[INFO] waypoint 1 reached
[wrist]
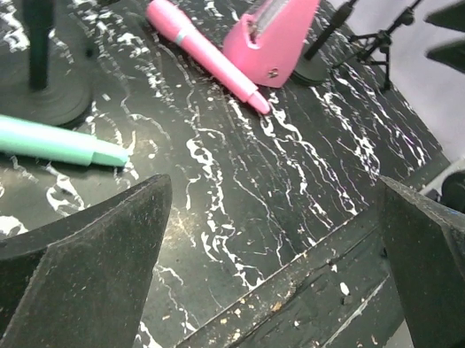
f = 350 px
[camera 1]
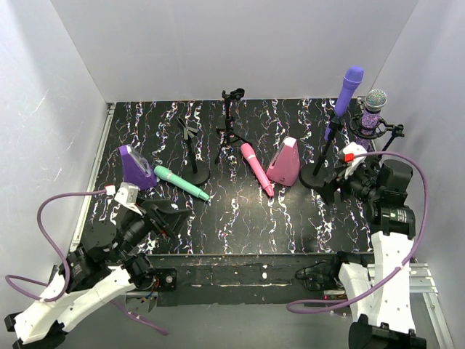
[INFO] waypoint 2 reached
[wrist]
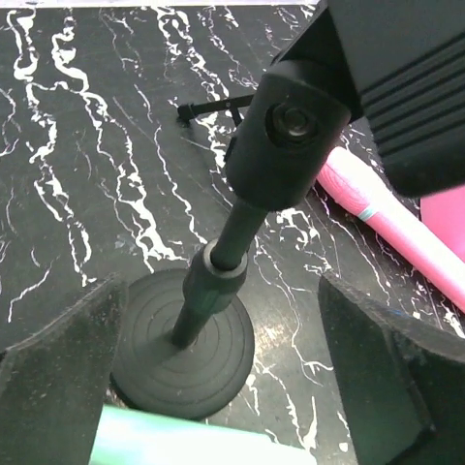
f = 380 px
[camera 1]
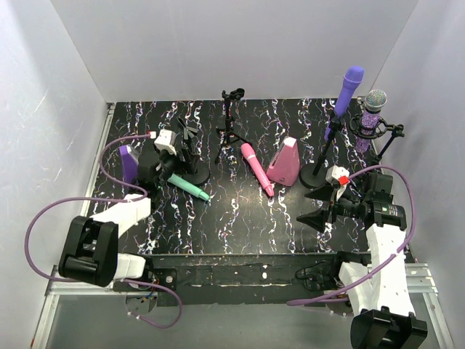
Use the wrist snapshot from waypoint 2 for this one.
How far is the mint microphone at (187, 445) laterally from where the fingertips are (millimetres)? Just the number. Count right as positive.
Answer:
-21
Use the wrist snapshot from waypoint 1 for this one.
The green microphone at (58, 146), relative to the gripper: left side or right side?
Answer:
left
